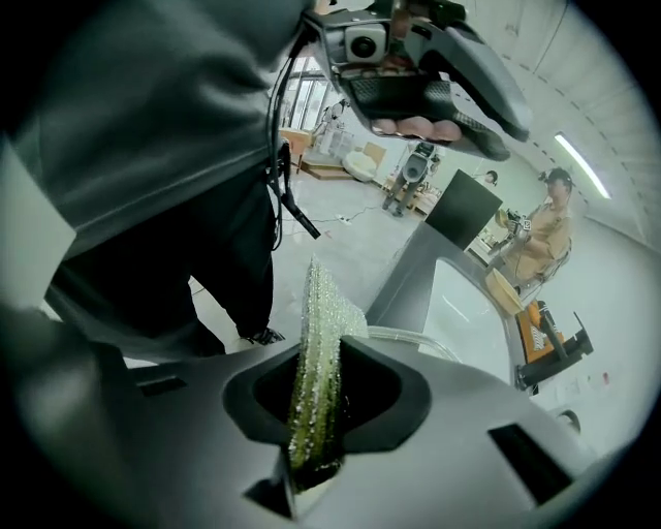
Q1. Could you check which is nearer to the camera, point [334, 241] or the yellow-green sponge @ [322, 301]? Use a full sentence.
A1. In this photo, of point [334, 241] and the yellow-green sponge @ [322, 301], the one closer to the camera is the yellow-green sponge @ [322, 301].

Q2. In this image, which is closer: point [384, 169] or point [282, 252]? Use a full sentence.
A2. When point [384, 169] and point [282, 252] are compared by distance to the camera, the closer is point [282, 252].

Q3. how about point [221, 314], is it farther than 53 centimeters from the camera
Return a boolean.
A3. True

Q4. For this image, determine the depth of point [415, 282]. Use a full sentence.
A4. The camera is separated from point [415, 282] by 26 centimeters.

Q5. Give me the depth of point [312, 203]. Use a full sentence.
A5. Point [312, 203] lies at roughly 204 centimeters from the camera.

